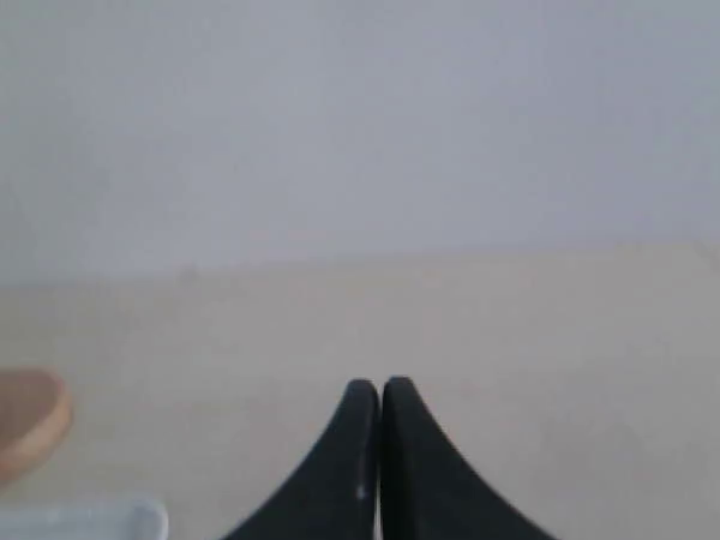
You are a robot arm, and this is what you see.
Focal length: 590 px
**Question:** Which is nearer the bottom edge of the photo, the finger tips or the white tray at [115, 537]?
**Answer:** the white tray at [115, 537]

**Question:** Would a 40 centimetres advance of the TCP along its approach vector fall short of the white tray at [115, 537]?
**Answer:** no

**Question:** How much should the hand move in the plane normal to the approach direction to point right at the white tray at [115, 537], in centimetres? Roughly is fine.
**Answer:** 16 centimetres to the left, 20 centimetres down

